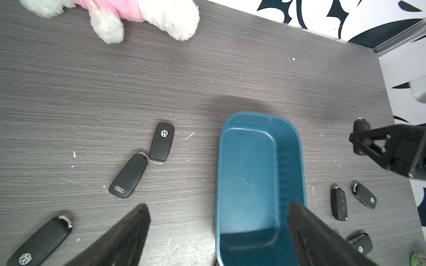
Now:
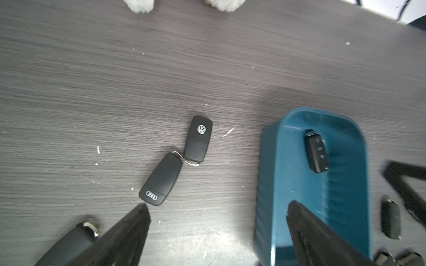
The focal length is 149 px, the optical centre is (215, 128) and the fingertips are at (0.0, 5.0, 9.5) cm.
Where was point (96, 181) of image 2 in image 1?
[72, 181]
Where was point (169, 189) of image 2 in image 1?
[135, 184]
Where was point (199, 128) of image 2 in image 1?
[162, 132]
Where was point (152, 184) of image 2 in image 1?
[121, 181]
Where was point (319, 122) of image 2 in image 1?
[264, 123]
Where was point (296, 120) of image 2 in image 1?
[240, 122]
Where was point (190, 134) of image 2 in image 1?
[155, 137]
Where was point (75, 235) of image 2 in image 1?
[51, 227]
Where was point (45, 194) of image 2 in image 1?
[26, 194]
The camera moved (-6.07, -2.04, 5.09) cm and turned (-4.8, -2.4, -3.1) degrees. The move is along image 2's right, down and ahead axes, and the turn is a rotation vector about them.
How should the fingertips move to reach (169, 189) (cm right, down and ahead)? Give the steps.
Same point in image 1: (135, 184)
Lens distortion: small
Corrected for the turn = (135, 184) rotated by (4.8, 2.4, 3.1) degrees = (142, 165)
Parallax in x = 142 − 169 = -27 px
Pixels from centre = 142 − 215 = -73 px
Depth = (focal length × move right − pixels from centre × move ahead) ÷ parallax = (149 × (-6.07) − (-73) × 5.09) ÷ (-27) = (-904.43 − (-371.57)) ÷ (-27) = -532.86 ÷ (-27) = 19.7 cm
Right of the camera ≈ -6.1 cm
Down from the camera ≈ 7.5 cm
Offset = (right, down, depth) − fingertips = (-6.1, 7.5, 19.7) − (0.0, 5.0, 9.5) = (-6.1, 2.5, 10.2) cm
Would the fingertips close on that exact spot? no
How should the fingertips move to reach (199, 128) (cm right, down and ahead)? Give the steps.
Same point in image 1: (162, 132)
Lens distortion: small
Corrected for the turn = (162, 132) rotated by (4.8, 2.4, 3.1) degrees = (169, 117)
Parallax in x = 169 − 199 = -30 px
Pixels from centre = 169 − 215 = -46 px
Depth = (focal length × move right − pixels from centre × move ahead) ÷ parallax = (149 × (-6.07) − (-46) × 5.09) ÷ (-30) = (-904.43 − (-234.14)) ÷ (-30) = -670.29 ÷ (-30) = 22.3 cm
Right of the camera = (x − centre x) × depth ÷ focal length = (199 − 215) × 22.3 ÷ 149 = -2.4 cm
Down from the camera = (y − centre y) × depth ÷ focal length = (128 − 128) × 22.3 ÷ 149 = 0.0 cm
Offset = (right, down, depth) − fingertips = (-2.4, 0.0, 22.3) − (0.0, 5.0, 9.5) = (-2.4, -5.0, 12.8) cm
Would the fingertips close on that exact spot? no
